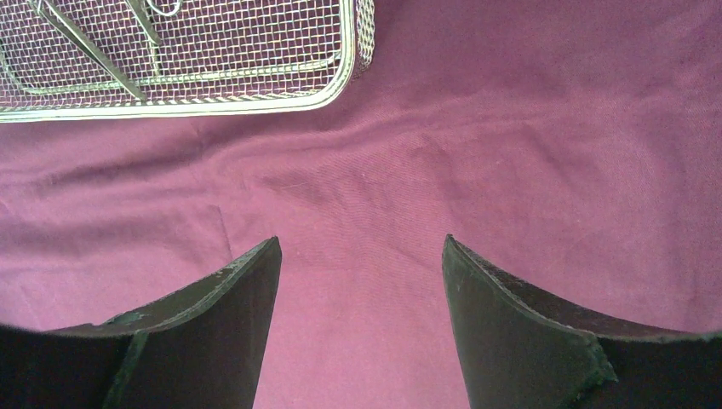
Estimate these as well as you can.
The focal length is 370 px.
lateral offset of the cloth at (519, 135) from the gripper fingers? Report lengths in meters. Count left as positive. -0.092
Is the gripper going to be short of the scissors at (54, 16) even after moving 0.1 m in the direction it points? Yes.
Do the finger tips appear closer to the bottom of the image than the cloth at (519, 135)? Yes.
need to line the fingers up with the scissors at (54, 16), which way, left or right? left
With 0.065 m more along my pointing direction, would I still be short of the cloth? Yes.
